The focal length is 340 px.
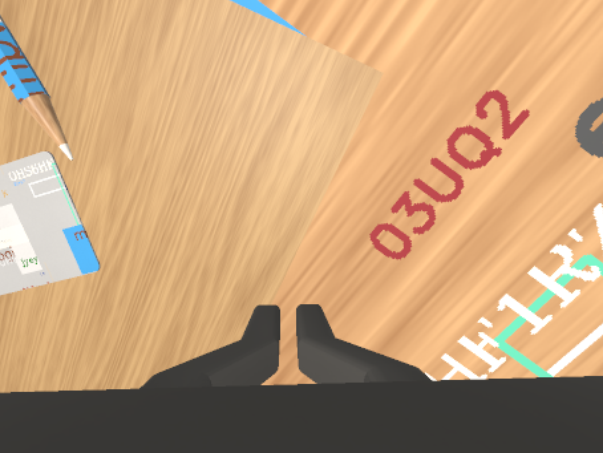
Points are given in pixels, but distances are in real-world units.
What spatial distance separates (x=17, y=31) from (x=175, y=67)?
0.063 metres

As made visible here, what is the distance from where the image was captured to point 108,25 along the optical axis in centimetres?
12.1

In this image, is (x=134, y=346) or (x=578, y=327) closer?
(x=578, y=327)

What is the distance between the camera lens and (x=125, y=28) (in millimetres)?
121

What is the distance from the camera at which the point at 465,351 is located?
138 mm

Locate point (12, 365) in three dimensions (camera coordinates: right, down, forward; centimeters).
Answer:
(-14.5, 7.0, 17.1)

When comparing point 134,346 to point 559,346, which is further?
point 134,346

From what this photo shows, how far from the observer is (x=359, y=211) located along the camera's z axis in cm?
12.8

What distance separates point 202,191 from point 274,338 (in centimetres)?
6.7

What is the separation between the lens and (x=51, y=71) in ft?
0.422

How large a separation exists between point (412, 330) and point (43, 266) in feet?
0.535

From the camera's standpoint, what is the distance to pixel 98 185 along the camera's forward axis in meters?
0.139

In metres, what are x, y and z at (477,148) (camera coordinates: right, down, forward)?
(0.061, -0.027, 0.117)

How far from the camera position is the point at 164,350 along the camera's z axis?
0.157m

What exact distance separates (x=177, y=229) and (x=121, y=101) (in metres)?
0.053

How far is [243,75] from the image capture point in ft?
0.394

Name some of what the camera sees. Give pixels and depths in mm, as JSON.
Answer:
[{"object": "pencil", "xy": [9, 57], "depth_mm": 120}, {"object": "card", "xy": [21, 230], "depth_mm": 148}]
